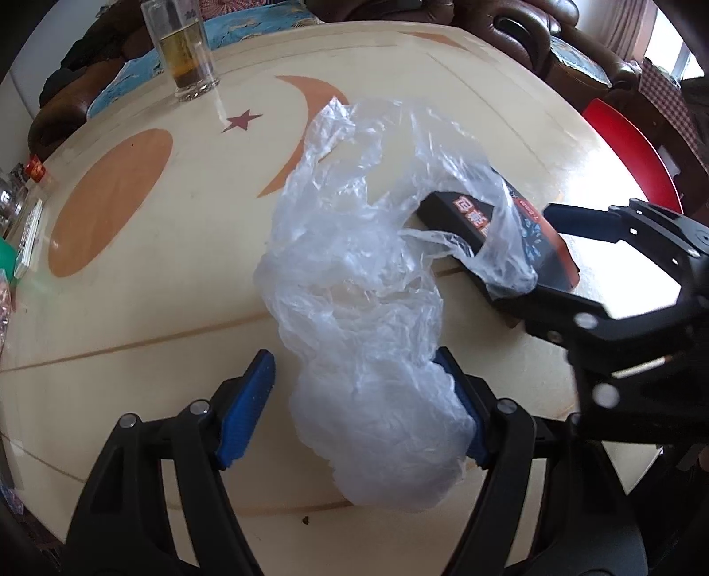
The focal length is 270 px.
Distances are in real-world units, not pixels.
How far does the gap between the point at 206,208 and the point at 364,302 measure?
0.443ft

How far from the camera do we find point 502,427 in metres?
0.064

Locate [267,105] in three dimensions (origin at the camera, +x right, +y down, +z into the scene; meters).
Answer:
(-0.083, -0.172, 0.210)

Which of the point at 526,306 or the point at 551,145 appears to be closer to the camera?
the point at 526,306

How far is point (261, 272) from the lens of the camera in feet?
0.333

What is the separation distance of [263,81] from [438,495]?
0.370m

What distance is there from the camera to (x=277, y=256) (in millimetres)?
100

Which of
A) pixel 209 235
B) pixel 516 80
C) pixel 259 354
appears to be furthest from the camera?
pixel 516 80

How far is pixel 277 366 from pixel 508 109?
32.0cm

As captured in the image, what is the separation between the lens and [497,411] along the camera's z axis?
6.8 cm

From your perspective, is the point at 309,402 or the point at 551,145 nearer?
the point at 309,402

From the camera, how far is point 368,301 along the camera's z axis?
0.099 metres

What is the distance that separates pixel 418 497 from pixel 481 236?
0.362ft

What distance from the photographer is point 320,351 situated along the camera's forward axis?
3.53 inches

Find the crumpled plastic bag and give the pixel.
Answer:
(367,310)

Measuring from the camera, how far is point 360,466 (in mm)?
69

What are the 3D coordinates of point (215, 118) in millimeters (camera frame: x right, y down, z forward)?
(-138, -164, 207)

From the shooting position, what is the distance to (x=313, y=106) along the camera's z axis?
20.4cm
